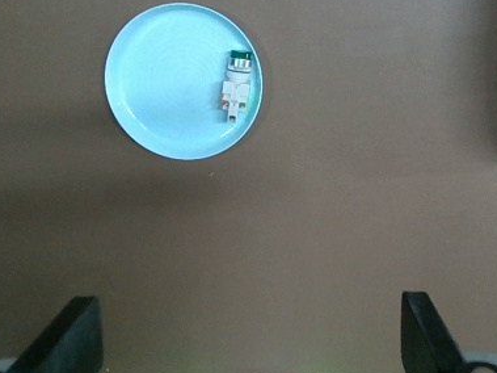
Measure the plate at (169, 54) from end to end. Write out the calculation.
True size: about 18.5 cm
Endpoints: (183, 3), (183, 159)
Size in pixels = 159 - 3 = 156 px
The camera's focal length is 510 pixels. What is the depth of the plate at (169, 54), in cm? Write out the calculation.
Depth = focal length * true size / size in pixels = 510 * 18.5 / 156 = 60.5 cm
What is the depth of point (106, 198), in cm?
64.6
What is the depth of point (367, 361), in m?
0.69
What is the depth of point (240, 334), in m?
0.69
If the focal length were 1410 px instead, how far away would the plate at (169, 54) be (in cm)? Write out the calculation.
Depth = focal length * true size / size in pixels = 1410 * 18.5 / 156 = 167.2 cm
